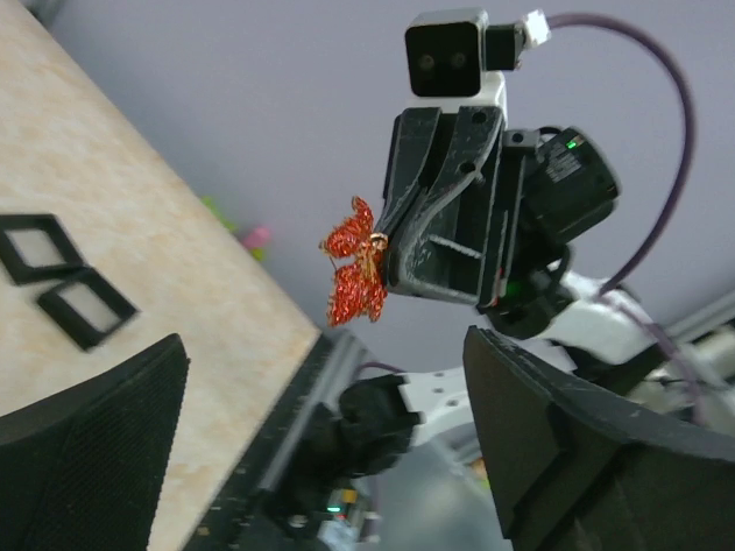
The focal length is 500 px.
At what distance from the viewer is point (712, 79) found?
667mm

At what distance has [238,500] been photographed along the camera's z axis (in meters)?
0.49

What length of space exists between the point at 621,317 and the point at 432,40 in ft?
1.09

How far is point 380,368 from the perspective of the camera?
88.5cm

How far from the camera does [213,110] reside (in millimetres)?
797

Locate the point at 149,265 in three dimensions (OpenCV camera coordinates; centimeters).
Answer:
(-26.4, -1.3, 59.1)

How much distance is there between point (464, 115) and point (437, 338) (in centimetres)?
62.6

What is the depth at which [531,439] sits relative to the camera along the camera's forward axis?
10.3cm

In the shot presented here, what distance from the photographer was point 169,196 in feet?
2.34

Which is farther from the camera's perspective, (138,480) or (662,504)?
(138,480)

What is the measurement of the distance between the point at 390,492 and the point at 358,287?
0.58 meters

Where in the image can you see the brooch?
(354, 261)

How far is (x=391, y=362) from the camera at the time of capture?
2.913 feet

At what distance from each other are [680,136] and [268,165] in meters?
0.59

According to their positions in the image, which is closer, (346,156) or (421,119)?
(421,119)

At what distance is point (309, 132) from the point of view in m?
0.78

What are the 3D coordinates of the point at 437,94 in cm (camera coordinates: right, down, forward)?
(4.0, -10.5, 29.5)

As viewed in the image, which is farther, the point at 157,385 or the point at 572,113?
the point at 572,113
